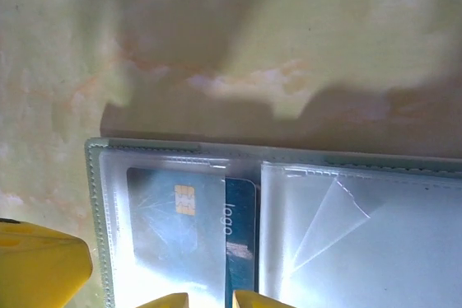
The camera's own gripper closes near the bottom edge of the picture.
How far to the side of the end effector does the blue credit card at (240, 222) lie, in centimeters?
right by 1.0 cm

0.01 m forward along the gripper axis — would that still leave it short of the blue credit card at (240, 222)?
yes

